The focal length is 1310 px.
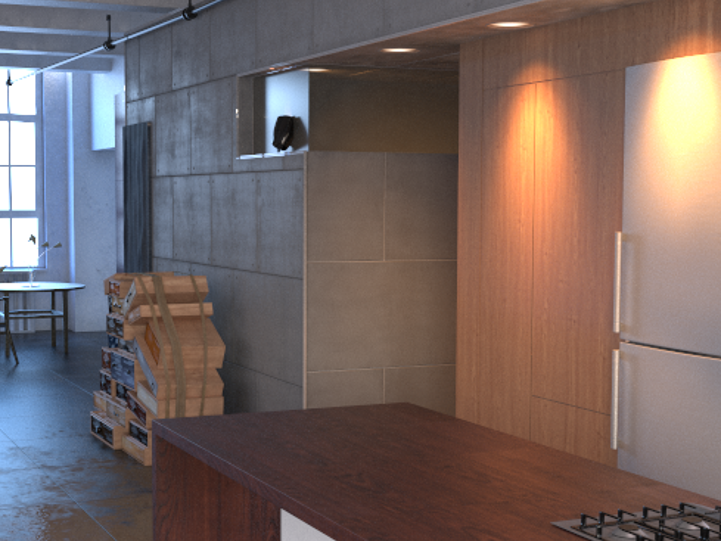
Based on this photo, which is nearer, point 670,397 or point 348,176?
point 670,397

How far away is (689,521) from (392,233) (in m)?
5.17

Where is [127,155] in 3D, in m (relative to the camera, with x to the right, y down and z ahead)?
(-2.15, -1.06, 12.02)

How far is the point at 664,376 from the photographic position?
5678mm

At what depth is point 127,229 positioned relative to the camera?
12.1 m

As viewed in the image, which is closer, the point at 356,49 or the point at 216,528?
the point at 216,528

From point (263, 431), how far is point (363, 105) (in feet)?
13.3

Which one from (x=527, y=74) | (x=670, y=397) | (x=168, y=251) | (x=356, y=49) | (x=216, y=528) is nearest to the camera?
(x=216, y=528)

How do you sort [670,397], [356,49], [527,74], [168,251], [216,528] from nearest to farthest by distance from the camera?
[216,528], [670,397], [527,74], [356,49], [168,251]

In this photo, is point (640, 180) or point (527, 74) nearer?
point (640, 180)

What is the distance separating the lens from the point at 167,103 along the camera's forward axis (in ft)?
35.9

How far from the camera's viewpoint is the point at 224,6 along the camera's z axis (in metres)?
9.56

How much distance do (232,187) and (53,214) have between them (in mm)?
9316

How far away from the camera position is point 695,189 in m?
5.48

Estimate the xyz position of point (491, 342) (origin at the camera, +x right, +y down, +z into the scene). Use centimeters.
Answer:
(72, 40, 713)

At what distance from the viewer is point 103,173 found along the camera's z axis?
18058mm

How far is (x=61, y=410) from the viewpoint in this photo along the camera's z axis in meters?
11.3

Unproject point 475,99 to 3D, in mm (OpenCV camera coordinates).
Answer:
(633, -943, 7252)

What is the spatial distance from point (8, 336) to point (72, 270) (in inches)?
143

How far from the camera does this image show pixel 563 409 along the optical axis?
6506 millimetres

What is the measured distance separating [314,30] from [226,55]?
1.66 m

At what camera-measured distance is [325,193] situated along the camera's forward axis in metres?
8.30

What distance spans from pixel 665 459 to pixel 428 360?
3136mm
